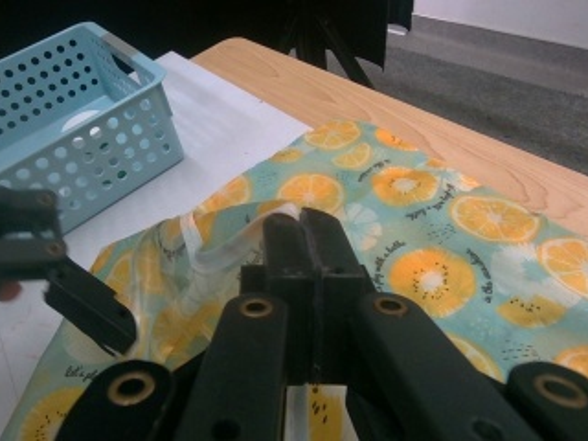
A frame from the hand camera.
Taking the surface at (265, 355) as the reference, the surface at (116, 193) is farther away by 27.1 centimetres.
Comparing the surface at (491, 353) and the surface at (506, 125), the smaller distance from the camera belongs to the surface at (491, 353).
The surface at (300, 114) is at a depth of 41.1 centimetres.
From the viewpoint of this photo, the surface at (98, 208) is 32.7 centimetres away.
In the real scene, the surface at (500, 70) and the surface at (116, 193) are separated by 149.7 centimetres, point to point.
Seen from the camera, the surface at (500, 70) lies at a depth of 144.5 centimetres.
